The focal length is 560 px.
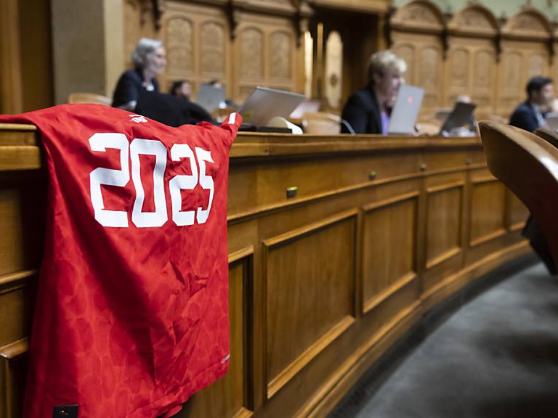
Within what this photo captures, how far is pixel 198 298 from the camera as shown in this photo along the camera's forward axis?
0.99 metres

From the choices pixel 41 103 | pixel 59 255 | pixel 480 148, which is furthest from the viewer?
pixel 41 103

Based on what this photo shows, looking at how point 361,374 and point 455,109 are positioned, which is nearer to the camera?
point 361,374

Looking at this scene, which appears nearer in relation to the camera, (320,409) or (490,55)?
(320,409)

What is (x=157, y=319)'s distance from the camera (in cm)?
87

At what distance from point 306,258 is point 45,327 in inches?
38.9

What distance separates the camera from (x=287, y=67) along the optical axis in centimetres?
816

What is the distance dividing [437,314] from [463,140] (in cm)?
105

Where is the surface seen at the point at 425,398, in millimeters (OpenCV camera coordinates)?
(541, 702, 2075)

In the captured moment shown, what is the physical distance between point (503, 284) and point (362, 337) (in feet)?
6.56

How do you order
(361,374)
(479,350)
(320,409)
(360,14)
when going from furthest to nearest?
(360,14) > (479,350) > (361,374) > (320,409)

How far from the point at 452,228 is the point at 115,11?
3.75 metres

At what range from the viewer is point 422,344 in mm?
2617

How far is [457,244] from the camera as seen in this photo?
3279 mm

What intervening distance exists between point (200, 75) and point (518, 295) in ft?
17.0

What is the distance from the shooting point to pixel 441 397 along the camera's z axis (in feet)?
6.86

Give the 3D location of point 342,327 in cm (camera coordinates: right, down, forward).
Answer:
(22, 40, 191)

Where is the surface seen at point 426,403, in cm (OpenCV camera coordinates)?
(54, 71, 203)

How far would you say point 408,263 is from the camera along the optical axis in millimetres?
2620

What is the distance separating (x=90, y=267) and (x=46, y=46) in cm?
508

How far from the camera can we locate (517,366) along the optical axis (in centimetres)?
238

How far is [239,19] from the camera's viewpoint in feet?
24.7
